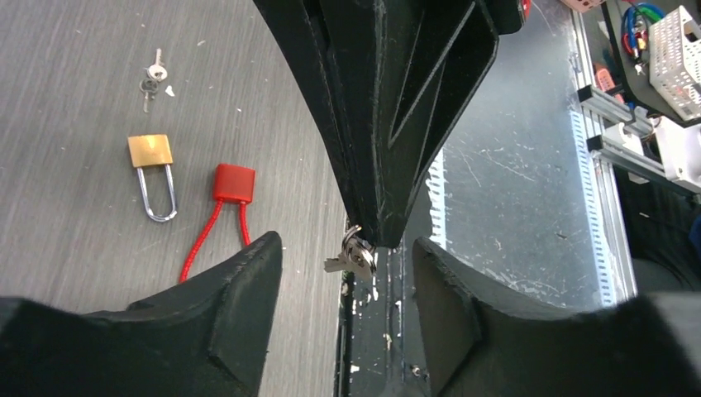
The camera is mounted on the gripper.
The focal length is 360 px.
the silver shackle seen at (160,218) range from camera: 29 cm
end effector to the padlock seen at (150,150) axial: 14 cm
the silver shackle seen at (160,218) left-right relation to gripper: left
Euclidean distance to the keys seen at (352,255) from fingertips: 3 cm
